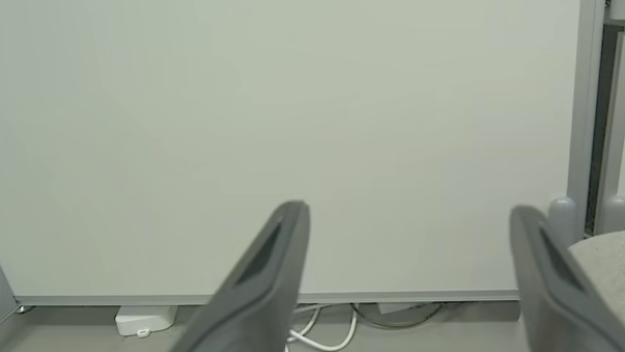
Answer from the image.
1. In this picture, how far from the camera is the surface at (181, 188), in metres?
0.821m
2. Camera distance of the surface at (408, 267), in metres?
0.787m
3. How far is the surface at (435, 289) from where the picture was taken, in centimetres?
79.2cm
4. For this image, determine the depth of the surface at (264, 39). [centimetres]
69.5cm
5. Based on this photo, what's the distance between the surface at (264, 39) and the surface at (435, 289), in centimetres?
45.2cm
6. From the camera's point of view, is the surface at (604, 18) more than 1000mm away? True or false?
False
